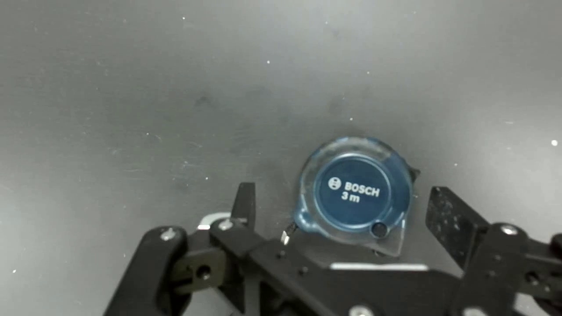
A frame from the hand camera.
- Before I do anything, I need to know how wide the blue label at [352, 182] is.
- 3.9 cm
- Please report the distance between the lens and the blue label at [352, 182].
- 17.1 cm
